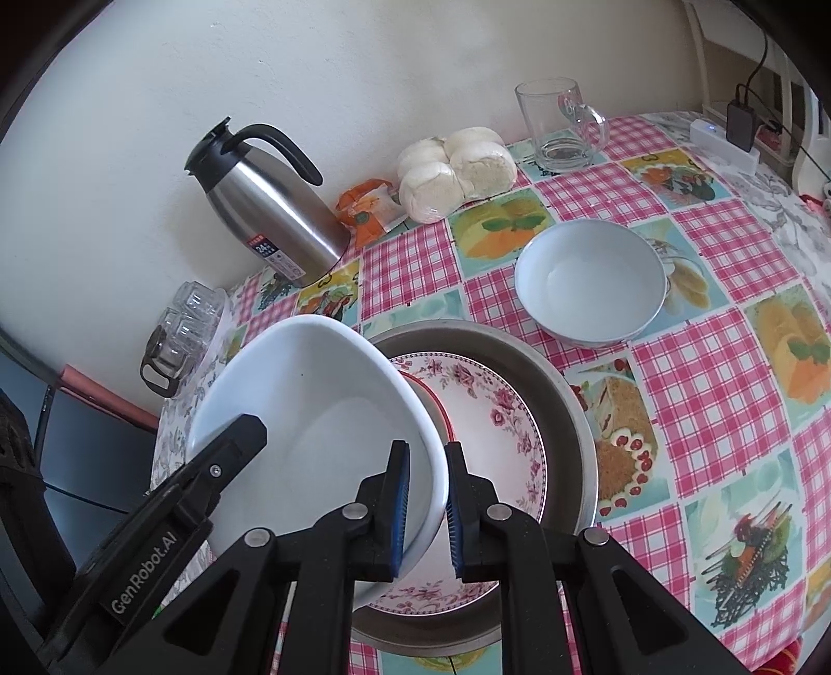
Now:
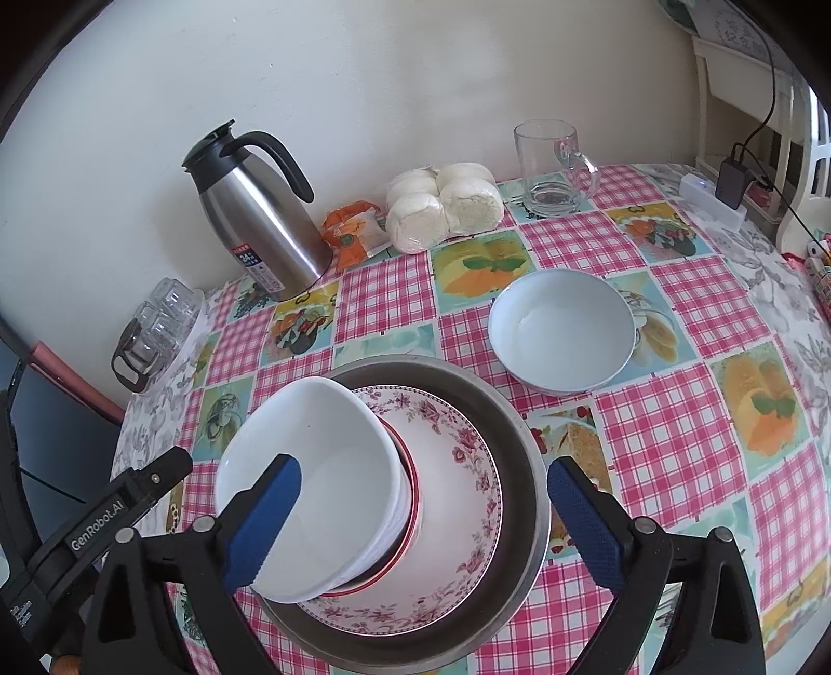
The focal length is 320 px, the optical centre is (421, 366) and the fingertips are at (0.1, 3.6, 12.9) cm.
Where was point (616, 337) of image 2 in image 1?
[645, 285]
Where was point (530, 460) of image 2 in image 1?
[571, 416]
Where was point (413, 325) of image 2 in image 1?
[439, 292]
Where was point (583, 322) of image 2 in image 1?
[611, 272]
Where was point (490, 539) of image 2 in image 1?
[535, 504]
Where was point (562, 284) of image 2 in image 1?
[585, 235]
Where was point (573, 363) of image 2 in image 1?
[605, 314]
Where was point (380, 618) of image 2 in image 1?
[426, 596]
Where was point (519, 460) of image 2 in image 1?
[560, 417]
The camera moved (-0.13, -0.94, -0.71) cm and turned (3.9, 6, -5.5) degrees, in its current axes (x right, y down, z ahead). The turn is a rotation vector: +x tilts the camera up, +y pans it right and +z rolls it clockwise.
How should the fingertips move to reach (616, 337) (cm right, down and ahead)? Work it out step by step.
Match in image 1: (645, 285)
Lens distortion: too large to triangulate
Depth ≈ 21.4 cm
Right of the camera ≈ 15.1 cm
Down from the camera ≈ -2.2 cm
From the fingertips = (right, down, depth) - fingertips = (15.1, -2.2, 21.4) - (0.1, 3.6, 12.9) = (15.0, -5.8, 8.5) cm
Would the fingertips close on that exact spot? no
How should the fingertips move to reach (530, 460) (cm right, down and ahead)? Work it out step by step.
Match in image 1: (571, 416)
Lens distortion: too large to triangulate
Depth ≈ 17.9 cm
Right of the camera ≈ 6.6 cm
Down from the camera ≈ 5.7 cm
From the fingertips = (right, down, depth) - fingertips = (6.6, 5.7, 17.9) - (0.1, 3.6, 12.9) = (6.5, 2.1, 5.0) cm
Would the fingertips close on that exact spot? no
